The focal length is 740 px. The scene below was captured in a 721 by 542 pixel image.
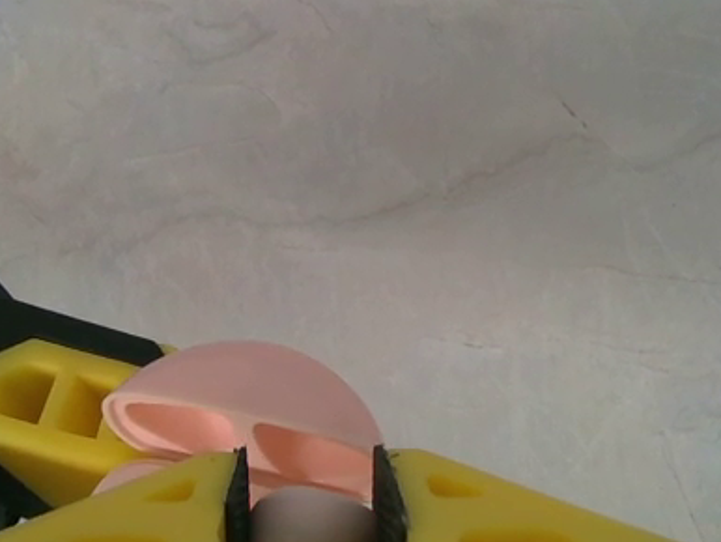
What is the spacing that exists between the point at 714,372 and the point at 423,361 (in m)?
0.116

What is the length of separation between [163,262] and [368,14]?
0.610 feet

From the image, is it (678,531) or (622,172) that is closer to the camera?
(678,531)

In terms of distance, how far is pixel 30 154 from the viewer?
0.513 metres

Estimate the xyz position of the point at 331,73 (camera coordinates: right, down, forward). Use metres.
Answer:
(-0.016, -0.111, 0.405)

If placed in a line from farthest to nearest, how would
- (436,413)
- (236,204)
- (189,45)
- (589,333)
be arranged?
(189,45), (236,204), (436,413), (589,333)

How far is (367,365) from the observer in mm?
352

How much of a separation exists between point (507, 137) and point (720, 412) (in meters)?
0.145

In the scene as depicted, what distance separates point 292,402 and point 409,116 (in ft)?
0.933

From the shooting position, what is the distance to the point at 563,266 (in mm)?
322

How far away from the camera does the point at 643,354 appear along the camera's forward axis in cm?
30.0

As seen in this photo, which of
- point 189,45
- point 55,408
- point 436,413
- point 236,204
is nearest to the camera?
point 55,408

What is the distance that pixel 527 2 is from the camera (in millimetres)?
361

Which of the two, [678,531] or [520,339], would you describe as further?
[520,339]

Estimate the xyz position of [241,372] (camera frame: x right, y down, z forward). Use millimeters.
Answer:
(-18, 16, 113)

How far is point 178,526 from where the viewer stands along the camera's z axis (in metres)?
0.070

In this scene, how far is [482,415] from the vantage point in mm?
322

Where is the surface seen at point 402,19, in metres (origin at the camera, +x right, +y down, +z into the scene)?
(0.023, -0.136, 0.392)

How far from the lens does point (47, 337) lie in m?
0.134

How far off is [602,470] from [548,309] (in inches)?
2.60

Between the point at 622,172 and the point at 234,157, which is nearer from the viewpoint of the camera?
the point at 622,172

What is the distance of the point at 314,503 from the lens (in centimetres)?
9.2

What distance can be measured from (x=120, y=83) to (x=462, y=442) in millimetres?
332
